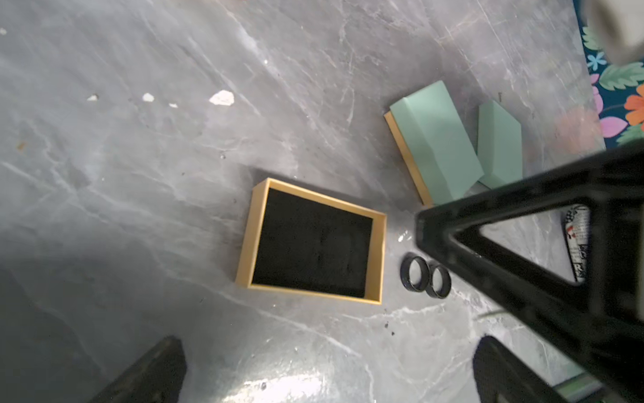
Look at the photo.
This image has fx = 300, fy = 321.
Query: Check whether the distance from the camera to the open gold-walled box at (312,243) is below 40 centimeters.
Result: yep
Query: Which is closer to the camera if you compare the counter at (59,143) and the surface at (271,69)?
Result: counter at (59,143)
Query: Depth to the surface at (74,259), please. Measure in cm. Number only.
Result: 12.7
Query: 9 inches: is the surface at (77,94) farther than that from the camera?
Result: nope
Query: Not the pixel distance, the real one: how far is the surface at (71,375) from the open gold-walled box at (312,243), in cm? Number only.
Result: 10.7
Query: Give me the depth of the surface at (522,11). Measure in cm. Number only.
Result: 39.7
